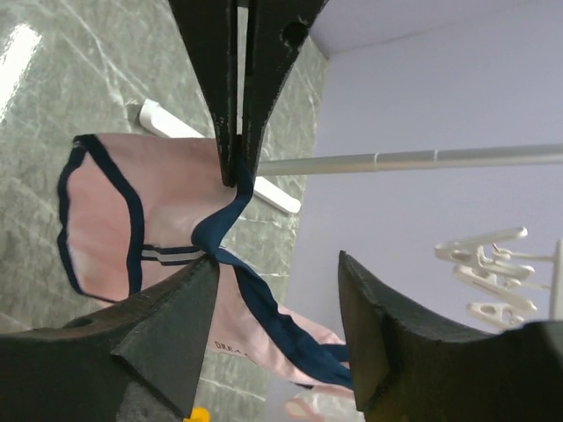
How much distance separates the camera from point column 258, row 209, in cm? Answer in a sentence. From the viewpoint of this photo, point column 258, row 209 is 64.4 cm away.
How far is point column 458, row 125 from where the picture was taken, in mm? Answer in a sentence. Point column 458, row 125 lies at roughly 654 mm from the camera.
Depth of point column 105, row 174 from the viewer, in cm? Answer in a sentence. The camera is separated from point column 105, row 174 by 18.4 cm.
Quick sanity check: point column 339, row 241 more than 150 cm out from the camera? No.
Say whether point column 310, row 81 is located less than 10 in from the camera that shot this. No.
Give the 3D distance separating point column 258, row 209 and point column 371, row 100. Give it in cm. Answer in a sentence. Between point column 258, row 209 and point column 371, row 100, the distance is 36.8 cm.
